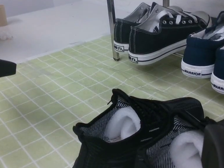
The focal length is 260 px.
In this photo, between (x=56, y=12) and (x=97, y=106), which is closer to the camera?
(x=97, y=106)

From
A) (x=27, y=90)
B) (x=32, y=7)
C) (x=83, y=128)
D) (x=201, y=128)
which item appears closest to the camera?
(x=83, y=128)

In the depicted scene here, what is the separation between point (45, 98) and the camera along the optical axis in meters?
0.62

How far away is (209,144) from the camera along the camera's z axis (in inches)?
3.74

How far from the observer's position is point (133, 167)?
0.37 meters

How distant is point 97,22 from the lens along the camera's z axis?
1265mm

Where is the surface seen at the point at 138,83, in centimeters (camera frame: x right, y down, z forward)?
(6.4, -0.1, 64.5)

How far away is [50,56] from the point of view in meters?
0.84

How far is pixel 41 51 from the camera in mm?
958

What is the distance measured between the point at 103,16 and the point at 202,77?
0.93m

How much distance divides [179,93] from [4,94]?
41.9 cm

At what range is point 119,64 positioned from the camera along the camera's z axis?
0.75 m

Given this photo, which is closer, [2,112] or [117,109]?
[117,109]

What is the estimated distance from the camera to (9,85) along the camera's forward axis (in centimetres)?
69.0

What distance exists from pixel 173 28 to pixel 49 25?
2.632ft

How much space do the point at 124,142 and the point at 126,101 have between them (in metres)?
0.07

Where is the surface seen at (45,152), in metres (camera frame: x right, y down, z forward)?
(-0.114, 0.119, 0.461)

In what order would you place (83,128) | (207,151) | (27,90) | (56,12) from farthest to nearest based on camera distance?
(56,12) > (27,90) > (83,128) > (207,151)

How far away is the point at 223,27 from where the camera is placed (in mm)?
523

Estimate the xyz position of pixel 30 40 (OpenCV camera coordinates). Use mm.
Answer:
(-330, -178, 1092)

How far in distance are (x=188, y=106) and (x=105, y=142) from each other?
0.19 m

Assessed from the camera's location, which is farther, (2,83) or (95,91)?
(2,83)

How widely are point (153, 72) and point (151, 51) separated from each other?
11.9 centimetres
